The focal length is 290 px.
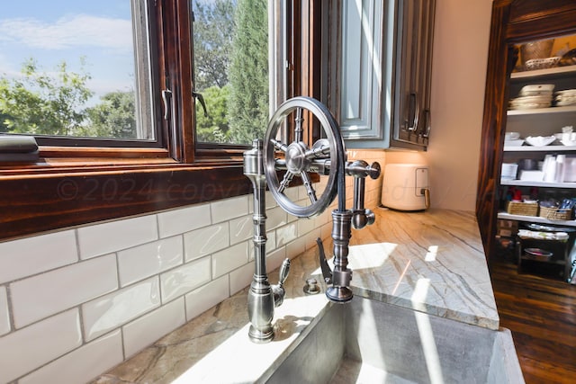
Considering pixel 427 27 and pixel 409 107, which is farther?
pixel 427 27

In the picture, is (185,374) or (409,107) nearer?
(185,374)

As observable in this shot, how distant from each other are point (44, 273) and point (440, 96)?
7.62 feet

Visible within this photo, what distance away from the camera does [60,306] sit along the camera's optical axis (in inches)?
17.3

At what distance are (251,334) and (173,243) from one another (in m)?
0.24

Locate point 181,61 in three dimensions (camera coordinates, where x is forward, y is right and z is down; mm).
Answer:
(621, -226, -276)

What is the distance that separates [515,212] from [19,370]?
2964mm

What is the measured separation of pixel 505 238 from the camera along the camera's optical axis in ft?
8.56

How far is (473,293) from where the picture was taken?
790 mm

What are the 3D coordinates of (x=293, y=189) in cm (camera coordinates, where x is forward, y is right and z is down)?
(103, 2, -1)

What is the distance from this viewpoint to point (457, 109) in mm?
2031

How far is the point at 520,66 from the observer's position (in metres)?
2.30

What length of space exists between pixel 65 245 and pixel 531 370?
1.88 meters

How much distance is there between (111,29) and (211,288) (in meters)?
0.59

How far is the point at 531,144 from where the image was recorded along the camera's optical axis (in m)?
2.33

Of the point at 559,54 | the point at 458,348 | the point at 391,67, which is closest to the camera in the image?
the point at 458,348

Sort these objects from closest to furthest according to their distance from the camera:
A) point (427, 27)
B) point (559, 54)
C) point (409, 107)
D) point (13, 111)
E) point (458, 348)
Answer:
point (13, 111), point (458, 348), point (409, 107), point (427, 27), point (559, 54)

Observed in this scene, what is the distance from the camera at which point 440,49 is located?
2033 mm

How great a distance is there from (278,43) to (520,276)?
8.54ft

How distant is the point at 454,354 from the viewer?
735mm

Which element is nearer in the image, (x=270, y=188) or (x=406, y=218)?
(x=270, y=188)

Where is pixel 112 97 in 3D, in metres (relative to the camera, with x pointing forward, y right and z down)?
(0.57, -0.35, -0.19)

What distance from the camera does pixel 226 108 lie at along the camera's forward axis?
835 millimetres
